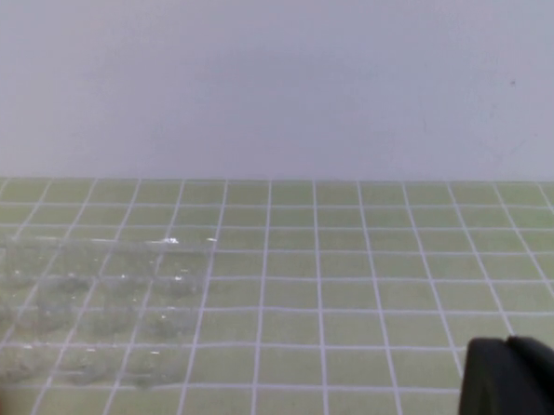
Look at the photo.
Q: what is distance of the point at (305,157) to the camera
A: About 0.608 m.
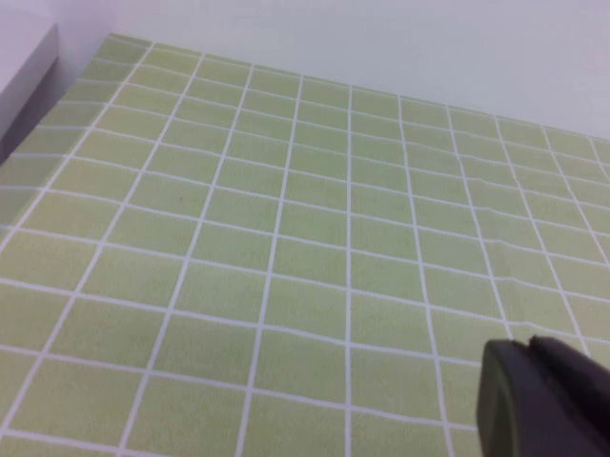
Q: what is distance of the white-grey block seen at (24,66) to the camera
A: About 0.511 m.
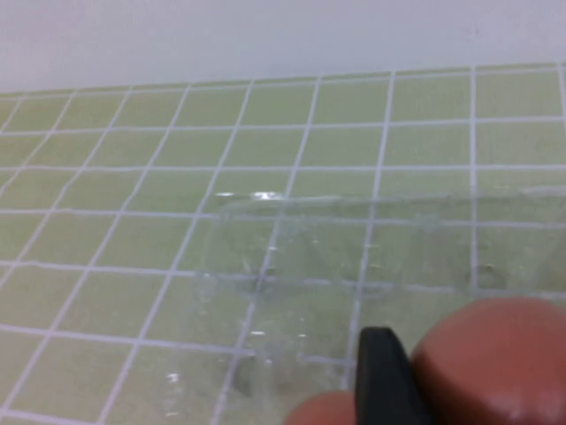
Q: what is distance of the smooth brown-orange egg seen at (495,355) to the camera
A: About 0.108 m.
